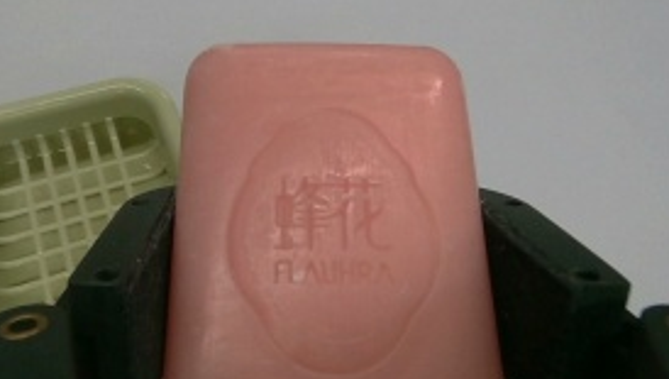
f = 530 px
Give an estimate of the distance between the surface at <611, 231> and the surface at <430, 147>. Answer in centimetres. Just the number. 18.3
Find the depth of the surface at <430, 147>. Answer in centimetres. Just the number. 8.6
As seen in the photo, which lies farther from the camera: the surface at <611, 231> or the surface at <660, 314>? surface at <611, 231>
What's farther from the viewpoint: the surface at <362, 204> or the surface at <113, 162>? surface at <113, 162>
